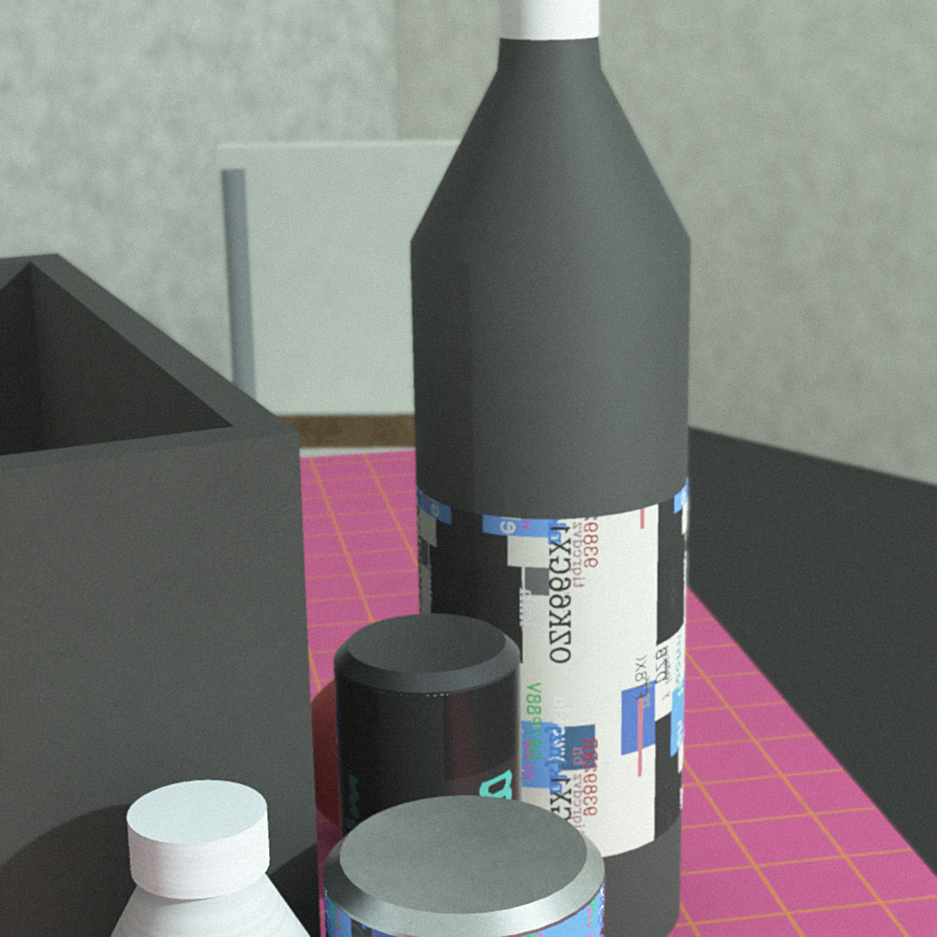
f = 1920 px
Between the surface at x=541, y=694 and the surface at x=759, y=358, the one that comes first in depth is the surface at x=541, y=694.
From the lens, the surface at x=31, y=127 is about 404.8 centimeters away.
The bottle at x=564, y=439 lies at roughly 57.3 centimeters from the camera.
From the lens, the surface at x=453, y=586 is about 60.1 centimeters away.
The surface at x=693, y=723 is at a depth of 80.9 centimeters.
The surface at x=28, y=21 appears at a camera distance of 399.4 centimeters.
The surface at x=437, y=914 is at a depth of 42.2 centimeters.
